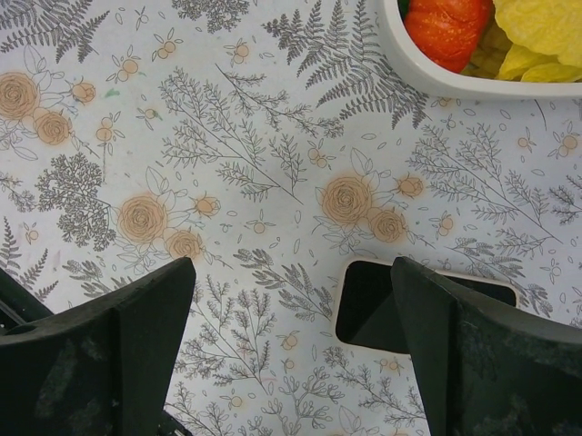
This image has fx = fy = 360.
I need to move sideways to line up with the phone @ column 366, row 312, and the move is 0.06m to the right.
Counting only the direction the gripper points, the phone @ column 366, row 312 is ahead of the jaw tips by 0.05m.
